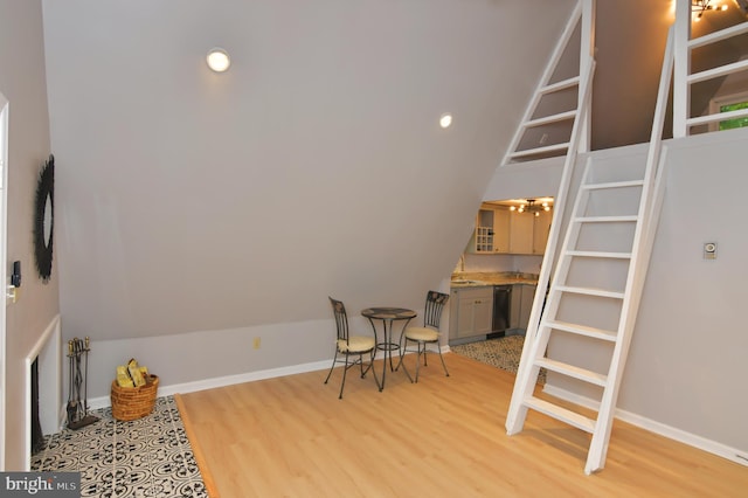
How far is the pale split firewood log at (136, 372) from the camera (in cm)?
344.3
